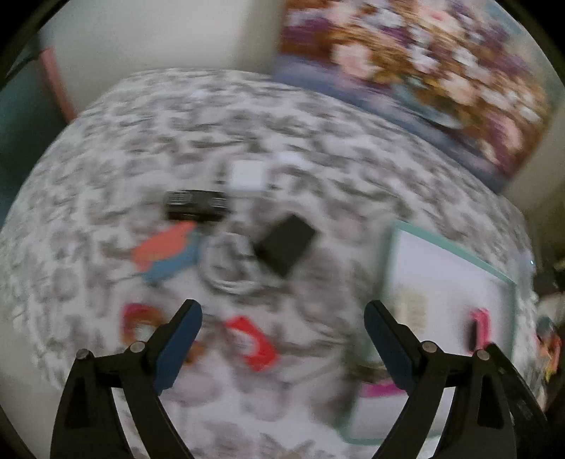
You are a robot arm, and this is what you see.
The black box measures 39 mm across.
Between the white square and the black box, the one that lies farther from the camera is the white square.
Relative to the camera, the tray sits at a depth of 217 mm.
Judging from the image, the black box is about 56 mm long.
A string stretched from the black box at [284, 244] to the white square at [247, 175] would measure 88 mm.
